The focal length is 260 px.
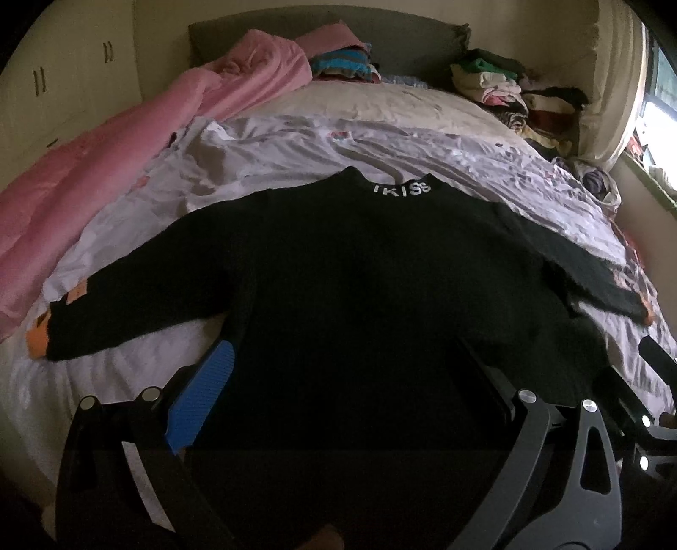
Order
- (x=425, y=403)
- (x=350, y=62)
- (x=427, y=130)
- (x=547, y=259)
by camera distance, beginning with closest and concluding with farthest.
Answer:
(x=425, y=403) < (x=547, y=259) < (x=427, y=130) < (x=350, y=62)

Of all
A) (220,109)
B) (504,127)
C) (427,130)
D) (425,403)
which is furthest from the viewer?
(504,127)

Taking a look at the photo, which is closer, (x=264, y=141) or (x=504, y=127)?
(x=264, y=141)

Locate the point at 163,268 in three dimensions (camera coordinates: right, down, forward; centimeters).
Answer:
(-19.0, -0.1, 23.9)

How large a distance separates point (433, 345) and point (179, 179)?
0.49 metres

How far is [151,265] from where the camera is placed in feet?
0.79

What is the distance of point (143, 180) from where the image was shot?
16.48 inches

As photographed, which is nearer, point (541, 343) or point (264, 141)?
point (541, 343)

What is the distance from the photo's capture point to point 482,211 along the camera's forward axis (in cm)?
33.9

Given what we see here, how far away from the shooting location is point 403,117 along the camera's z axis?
2.445 ft

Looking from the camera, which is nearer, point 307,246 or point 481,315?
point 481,315

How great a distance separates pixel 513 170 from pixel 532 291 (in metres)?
0.41

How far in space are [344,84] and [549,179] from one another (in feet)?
3.75

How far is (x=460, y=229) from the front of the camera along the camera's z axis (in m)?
0.30

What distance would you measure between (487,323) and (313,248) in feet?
0.62

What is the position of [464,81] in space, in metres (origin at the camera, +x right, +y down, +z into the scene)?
(0.862, -1.286, 1.277)

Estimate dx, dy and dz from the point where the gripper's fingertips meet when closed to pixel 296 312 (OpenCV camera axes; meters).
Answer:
(-0.035, 0.001, 0.085)

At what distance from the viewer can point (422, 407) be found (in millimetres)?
162

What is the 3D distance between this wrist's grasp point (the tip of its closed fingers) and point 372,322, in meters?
0.09

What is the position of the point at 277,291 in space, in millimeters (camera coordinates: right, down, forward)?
(-54, 19, 227)

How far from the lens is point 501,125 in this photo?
2.935 ft

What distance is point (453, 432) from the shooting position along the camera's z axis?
0.482 feet

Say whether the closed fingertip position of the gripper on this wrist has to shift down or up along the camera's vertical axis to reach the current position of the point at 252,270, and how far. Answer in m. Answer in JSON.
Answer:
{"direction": "up", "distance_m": 0.034}

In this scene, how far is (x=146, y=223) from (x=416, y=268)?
0.36 metres

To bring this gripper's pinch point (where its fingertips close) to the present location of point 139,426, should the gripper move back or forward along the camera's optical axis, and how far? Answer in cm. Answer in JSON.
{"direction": "back", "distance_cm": 8.2}

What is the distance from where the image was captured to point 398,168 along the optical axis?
0.43 m

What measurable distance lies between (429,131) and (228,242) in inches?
22.45
